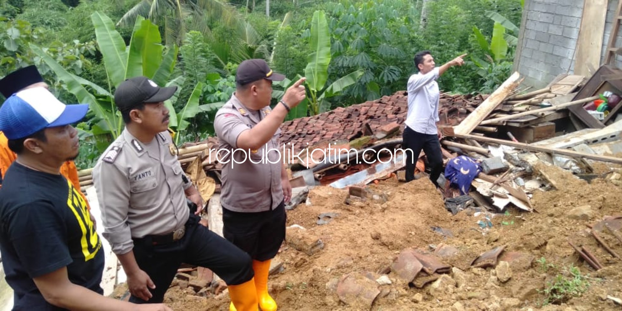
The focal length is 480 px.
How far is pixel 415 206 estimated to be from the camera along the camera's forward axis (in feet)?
19.0

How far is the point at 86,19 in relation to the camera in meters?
20.4

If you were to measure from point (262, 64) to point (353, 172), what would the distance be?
429 cm

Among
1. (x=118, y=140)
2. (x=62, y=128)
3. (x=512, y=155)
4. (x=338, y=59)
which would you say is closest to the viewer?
(x=62, y=128)

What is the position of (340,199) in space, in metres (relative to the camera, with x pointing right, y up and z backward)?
(0.39, -0.57, -6.32)

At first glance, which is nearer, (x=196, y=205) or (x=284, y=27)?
(x=196, y=205)

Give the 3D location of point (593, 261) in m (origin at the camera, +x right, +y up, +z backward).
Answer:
(2.12, -0.80, -3.64)

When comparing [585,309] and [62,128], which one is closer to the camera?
[62,128]

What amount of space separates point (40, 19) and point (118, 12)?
3149mm

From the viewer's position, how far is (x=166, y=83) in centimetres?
929

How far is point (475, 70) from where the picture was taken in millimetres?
13859

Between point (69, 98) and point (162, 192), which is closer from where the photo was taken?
point (162, 192)

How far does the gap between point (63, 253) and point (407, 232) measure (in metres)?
3.72

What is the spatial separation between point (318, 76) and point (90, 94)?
5.31 m

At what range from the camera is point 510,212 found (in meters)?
5.81

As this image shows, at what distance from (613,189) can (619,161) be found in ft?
3.62

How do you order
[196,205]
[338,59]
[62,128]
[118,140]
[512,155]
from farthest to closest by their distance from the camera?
1. [338,59]
2. [512,155]
3. [196,205]
4. [118,140]
5. [62,128]

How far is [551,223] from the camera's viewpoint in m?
4.58

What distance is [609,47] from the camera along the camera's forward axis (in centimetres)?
895

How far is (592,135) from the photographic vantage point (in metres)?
7.32

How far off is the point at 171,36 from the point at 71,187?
1843 centimetres

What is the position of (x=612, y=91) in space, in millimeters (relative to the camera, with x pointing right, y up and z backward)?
(5097, 1080, -8195)

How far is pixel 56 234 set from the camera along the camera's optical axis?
206 centimetres
